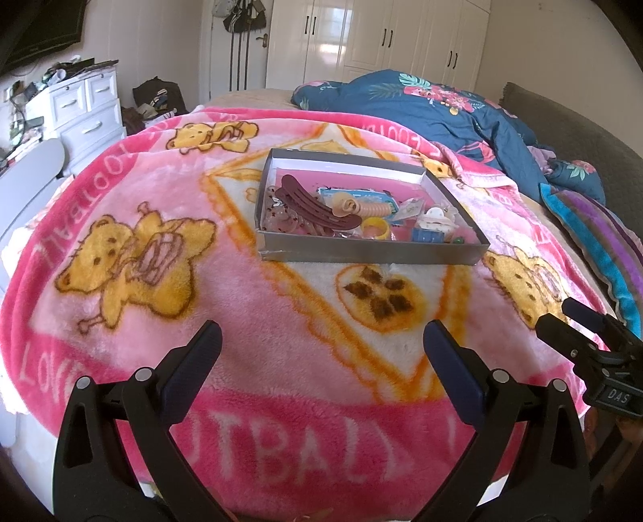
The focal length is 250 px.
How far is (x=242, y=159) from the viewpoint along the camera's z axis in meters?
0.422

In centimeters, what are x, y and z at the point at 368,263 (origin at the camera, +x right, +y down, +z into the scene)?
(5.3, 0.8, 27.7)

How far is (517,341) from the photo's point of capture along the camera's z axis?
20.6 centimetres

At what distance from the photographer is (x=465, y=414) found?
0.060 metres

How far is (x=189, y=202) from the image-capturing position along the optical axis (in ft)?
1.007

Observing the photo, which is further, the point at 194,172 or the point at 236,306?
the point at 194,172

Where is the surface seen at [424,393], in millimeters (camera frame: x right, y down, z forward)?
(83, 112, 166)

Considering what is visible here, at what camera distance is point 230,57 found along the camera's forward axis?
7.200 feet

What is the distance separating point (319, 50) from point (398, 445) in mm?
2816

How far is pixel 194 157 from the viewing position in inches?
15.71

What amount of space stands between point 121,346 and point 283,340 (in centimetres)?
14.9

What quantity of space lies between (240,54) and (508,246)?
132.42 inches

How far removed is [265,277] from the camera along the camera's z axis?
0.238 m

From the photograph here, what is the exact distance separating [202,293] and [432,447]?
0.765ft

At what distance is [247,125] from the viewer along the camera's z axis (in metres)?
0.529

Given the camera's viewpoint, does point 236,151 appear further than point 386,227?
Yes

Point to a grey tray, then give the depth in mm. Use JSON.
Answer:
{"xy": [361, 255], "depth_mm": 265}

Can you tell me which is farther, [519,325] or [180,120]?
[180,120]
